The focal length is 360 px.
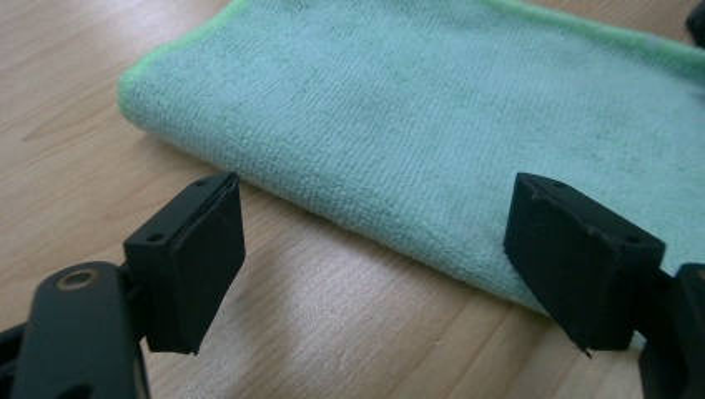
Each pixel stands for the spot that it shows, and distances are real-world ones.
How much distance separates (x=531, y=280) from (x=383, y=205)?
4.1cm

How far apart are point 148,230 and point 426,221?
0.066 meters

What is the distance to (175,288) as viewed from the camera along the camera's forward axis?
68mm

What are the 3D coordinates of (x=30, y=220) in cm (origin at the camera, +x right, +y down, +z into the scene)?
(-11.2, 0.7, 12.4)

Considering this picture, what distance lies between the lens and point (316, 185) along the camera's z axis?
105mm

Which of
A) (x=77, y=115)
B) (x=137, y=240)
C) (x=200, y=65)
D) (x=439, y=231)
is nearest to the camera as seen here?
(x=137, y=240)

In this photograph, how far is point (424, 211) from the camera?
0.324 ft

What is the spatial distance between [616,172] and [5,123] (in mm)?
226

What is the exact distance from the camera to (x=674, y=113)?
12.7 cm

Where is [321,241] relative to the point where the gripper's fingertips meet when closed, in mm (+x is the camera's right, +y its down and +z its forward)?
(-20, 12, 6)

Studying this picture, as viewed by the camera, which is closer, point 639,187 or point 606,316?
point 606,316

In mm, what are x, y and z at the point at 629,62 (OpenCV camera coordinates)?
(112, -56, 145)

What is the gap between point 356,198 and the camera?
100 millimetres

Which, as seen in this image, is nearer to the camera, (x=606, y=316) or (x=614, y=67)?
(x=606, y=316)

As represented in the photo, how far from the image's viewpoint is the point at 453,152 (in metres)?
0.114

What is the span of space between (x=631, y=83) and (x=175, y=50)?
17.0cm

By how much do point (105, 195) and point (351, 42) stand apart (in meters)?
0.110

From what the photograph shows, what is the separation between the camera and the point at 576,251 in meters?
0.073

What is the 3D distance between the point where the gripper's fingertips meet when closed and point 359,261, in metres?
0.019

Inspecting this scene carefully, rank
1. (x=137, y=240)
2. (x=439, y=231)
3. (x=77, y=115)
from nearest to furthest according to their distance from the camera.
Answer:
(x=137, y=240)
(x=439, y=231)
(x=77, y=115)

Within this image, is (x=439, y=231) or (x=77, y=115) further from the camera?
(x=77, y=115)

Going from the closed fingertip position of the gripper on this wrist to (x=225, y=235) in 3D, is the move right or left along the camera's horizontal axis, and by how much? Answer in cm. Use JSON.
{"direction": "left", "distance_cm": 4.1}

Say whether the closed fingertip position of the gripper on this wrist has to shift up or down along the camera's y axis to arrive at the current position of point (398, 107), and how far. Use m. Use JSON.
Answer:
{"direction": "up", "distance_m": 0.034}

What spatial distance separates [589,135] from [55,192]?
18.9 cm

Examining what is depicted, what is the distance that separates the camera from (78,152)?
13.8 centimetres

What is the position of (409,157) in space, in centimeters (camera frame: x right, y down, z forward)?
(1.7, -1.3, 11.0)

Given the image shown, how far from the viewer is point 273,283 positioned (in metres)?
0.111
